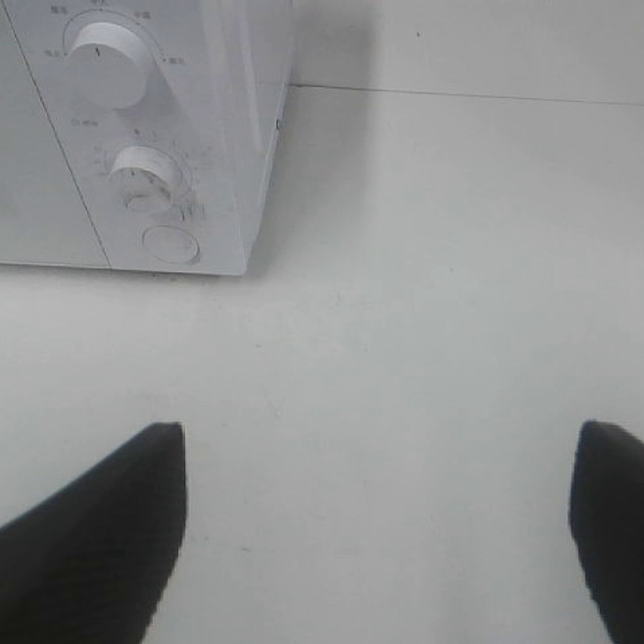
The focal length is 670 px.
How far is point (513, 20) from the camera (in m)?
0.714
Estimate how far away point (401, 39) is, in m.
0.684
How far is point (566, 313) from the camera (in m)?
0.482
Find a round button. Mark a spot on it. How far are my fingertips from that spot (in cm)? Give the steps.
Where the fingertips would meet: at (383, 469), depth ≈ 12.0 cm
Round button: at (112, 63), depth ≈ 31.7 cm
Ahead = object depth - fingertip depth = 31.7 - 12.0 = 19.7 cm
Right of the fingertips ≈ -12.7 cm
Down from the fingertips ≈ -14.0 cm
Total distance = √(ahead² + right² + down²) = √(19.7² + (-12.7)² + (-14.0)²) = 27.3 cm
